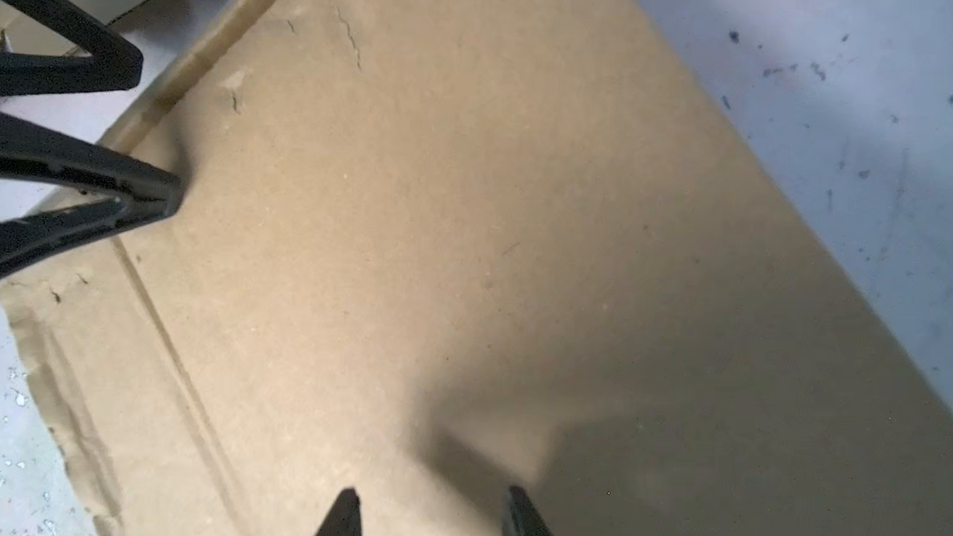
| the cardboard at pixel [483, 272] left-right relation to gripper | Right. |
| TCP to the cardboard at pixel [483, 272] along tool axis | 3 cm. |
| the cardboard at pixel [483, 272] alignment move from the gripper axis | Right: 2 cm / up: 4 cm. |
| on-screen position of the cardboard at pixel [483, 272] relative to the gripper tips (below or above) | Above. |
